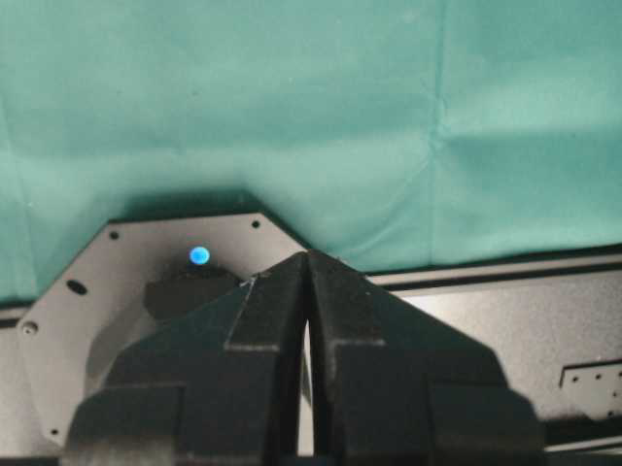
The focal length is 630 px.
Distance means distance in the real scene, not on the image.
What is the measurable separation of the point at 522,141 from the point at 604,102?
49mm

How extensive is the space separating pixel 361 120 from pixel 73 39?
0.148 metres

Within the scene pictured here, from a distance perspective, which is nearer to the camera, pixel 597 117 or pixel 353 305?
pixel 353 305

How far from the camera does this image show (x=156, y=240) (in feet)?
1.068

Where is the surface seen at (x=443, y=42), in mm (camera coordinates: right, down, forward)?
(70, -102, 323)

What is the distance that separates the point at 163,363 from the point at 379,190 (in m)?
0.278

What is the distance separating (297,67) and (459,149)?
0.332 feet

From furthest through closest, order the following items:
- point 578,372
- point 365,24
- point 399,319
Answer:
point 578,372 > point 365,24 > point 399,319

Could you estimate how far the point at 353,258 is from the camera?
0.372m

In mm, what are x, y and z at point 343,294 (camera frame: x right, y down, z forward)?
(6, 9, 111)

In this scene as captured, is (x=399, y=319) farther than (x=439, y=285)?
No

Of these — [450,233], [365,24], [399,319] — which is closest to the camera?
[399,319]

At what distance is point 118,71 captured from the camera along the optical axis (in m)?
0.310

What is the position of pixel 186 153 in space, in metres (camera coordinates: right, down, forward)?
(-0.063, -0.046, 0.332)

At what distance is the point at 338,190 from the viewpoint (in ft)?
1.153

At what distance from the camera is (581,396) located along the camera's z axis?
1.460 ft

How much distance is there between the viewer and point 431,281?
15.06 inches

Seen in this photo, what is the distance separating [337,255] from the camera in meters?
0.370

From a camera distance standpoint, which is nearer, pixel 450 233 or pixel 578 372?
pixel 450 233

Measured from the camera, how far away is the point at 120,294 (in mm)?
336

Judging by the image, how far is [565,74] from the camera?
0.339 meters

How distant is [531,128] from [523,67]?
0.115 ft
